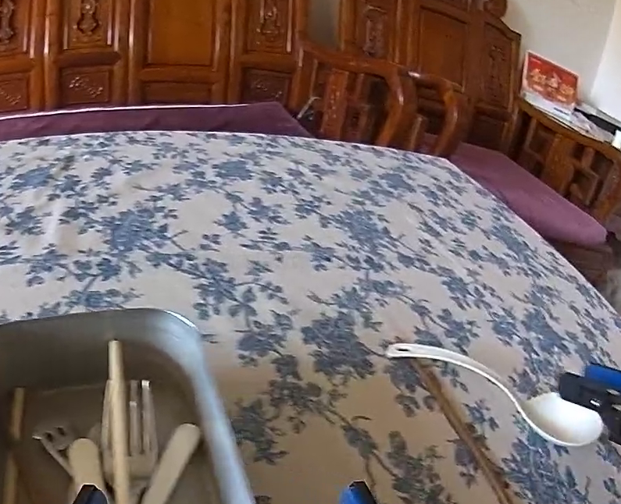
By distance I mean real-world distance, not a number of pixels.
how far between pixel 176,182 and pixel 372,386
32.3 cm
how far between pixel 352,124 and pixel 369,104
7.5 cm
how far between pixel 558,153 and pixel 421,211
109.9 cm
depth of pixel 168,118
109.5 cm
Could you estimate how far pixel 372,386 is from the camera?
30.4 cm
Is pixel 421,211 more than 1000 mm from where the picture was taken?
No
